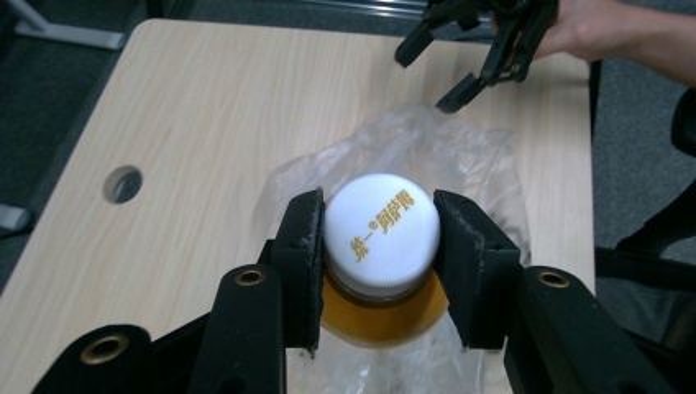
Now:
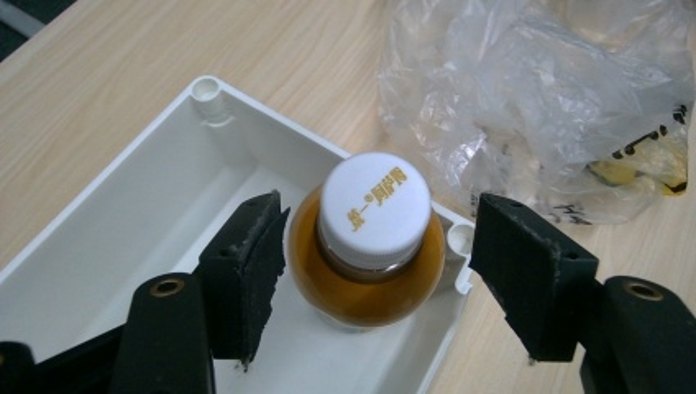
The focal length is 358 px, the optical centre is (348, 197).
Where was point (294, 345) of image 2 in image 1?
out of view
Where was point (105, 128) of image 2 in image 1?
out of view
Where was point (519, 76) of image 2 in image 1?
hidden
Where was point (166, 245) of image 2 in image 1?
out of view
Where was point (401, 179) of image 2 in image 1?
moved
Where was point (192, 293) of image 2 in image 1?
on the gripper
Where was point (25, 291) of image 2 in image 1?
out of view
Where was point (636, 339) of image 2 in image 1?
on the gripper
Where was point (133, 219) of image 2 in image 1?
out of view
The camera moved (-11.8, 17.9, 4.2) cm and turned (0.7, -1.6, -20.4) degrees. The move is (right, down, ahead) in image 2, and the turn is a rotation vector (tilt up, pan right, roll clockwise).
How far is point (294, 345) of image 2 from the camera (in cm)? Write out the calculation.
Match in image 1: out of view, so can't triangulate
Depth by eye ≈ 23.5 cm
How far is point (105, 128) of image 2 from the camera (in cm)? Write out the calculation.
Match in image 1: out of view, so can't triangulate
Depth by eye ≈ 29.7 cm
